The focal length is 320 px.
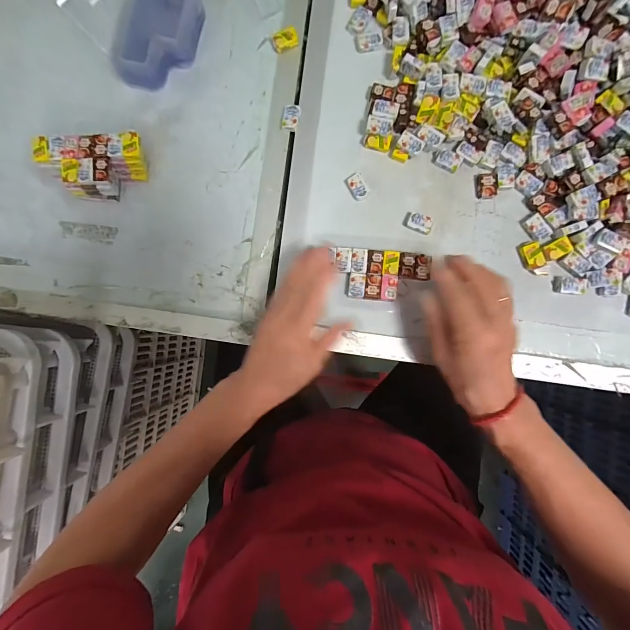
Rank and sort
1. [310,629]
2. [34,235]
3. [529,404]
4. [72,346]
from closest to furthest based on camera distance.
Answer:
[310,629]
[529,404]
[34,235]
[72,346]

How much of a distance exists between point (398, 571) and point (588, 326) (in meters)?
0.31

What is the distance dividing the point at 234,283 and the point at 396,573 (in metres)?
0.29

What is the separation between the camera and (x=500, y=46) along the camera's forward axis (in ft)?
1.11

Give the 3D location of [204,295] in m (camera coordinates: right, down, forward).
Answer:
(-0.126, -0.023, 0.364)

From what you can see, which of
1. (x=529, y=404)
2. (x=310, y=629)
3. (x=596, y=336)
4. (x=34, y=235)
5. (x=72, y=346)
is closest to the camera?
(x=310, y=629)

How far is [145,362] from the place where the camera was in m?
0.74

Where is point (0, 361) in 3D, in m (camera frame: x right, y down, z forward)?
(-0.331, 0.049, 0.334)

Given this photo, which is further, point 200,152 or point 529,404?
point 200,152

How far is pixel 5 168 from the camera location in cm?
38.0

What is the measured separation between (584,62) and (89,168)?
50.8 centimetres

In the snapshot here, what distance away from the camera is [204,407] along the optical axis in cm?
29.2

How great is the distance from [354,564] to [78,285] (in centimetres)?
39.1

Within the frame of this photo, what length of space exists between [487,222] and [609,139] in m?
0.13

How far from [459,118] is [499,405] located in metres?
0.29

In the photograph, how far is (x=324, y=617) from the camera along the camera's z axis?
169 millimetres

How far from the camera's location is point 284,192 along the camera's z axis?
36.2 cm

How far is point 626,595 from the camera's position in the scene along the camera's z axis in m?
0.22

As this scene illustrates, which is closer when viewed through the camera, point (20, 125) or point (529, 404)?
point (529, 404)

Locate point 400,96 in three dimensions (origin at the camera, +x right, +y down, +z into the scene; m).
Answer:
(0.092, -0.236, 0.351)

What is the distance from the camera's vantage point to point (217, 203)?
1.198ft

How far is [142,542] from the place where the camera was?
0.826ft
